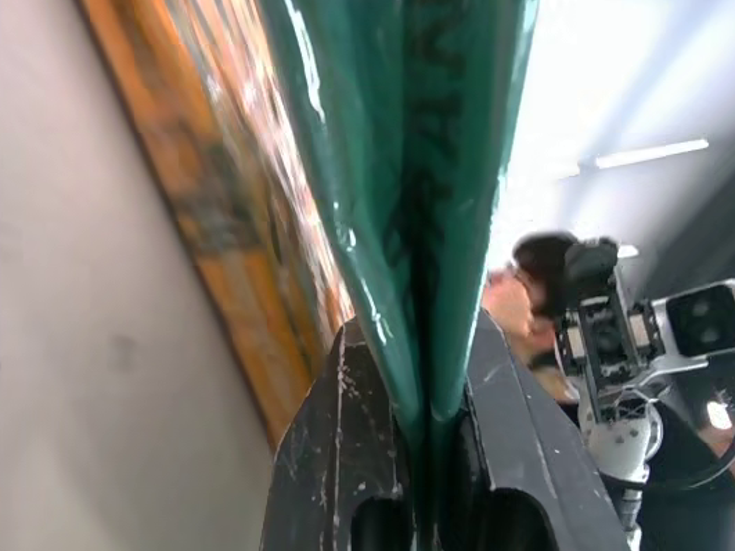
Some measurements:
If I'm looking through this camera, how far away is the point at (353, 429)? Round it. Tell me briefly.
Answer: It's 6 centimetres away.
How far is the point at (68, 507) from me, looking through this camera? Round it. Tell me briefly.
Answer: Looks like 9 centimetres.
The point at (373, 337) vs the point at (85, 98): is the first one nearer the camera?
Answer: Yes.
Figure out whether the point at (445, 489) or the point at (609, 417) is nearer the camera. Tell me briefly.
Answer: The point at (445, 489), I think.
